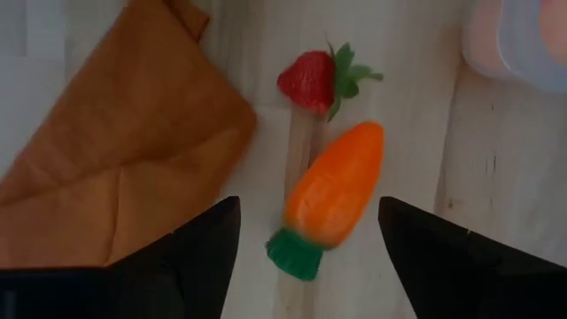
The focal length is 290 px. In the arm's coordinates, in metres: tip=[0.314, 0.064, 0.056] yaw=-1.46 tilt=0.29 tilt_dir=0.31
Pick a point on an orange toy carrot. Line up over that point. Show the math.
Orange toy carrot: at (331, 194)
Going straight down, the gripper lands at: (310, 196)
Error right in the picture ≈ 0.010 m
Error up in the picture ≈ 0.001 m
Picture right, in the arm's axes = (cos(yaw), sin(yaw)) = (cos(-1.46), sin(-1.46)) = (0.111, -0.994)
Picture up, in the arm's axes = (-sin(yaw), cos(yaw)) = (0.994, 0.111)
Move = error right × picture right + error up × picture up = 0.010 × (0.111, -0.994) + 0.001 × (0.994, 0.111) = (0.002, -0.010) m
New position = tip + move = (0.314, 0.064) + (0.002, -0.010) = (0.316, 0.054) m
Length of the move = √(0.002² + (-0.010)²) = 0.010 m
Lined up to begin with (within 0.02 m)? 0.010 < 0.02, so yes
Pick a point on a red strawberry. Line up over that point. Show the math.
Red strawberry: at (306, 81)
Going straight down, the gripper lands at: (310, 196)
Error right in the picture ≈ -0.002 m
Error up in the picture ≈ 0.057 m
Picture right, in the arm's axes = (cos(yaw), sin(yaw)) = (cos(-1.46), sin(-1.46)) = (0.111, -0.994)
Picture up, in the arm's axes = (-sin(yaw), cos(yaw)) = (0.994, 0.111)
Move = error right × picture right + error up × picture up = -0.002 × (0.111, -0.994) + 0.057 × (0.994, 0.111) = (0.056, 0.008) m
New position = tip + move = (0.314, 0.064) + (0.056, 0.008) = (0.370, 0.072) m
Length of the move = √(0.056² + 0.008²) = 0.057 m
Lined up to begin with (within 0.02 m)? 0.057 ≥ 0.02, so no
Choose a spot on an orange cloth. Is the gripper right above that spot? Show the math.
Orange cloth: at (119, 172)
Going straight down, the gripper lands at: (310, 196)
Error right in the picture ≈ -0.100 m
Error up in the picture ≈ 0.011 m
Picture right, in the arm's axes = (cos(yaw), sin(yaw)) = (cos(-1.46), sin(-1.46)) = (0.111, -0.994)
Picture up, in the arm's axes = (-sin(yaw), cos(yaw)) = (0.994, 0.111)
Move = error right × picture right + error up × picture up = -0.100 × (0.111, -0.994) + 0.011 × (0.994, 0.111) = (0.000, 0.101) m
New position = tip + move = (0.314, 0.064) + (0.000, 0.101) = (0.314, 0.165) m
Length of the move = √(0.000² + 0.101²) = 0.101 m
Lined up (within 0.02 m)? 0.101 ≥ 0.02, so no
